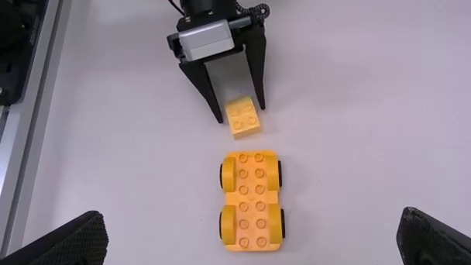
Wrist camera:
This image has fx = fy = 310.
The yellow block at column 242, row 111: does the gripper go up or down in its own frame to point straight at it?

down

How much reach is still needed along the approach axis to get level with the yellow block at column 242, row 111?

about 23.1 cm

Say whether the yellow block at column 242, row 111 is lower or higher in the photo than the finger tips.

higher

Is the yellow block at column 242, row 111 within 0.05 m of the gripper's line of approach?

no

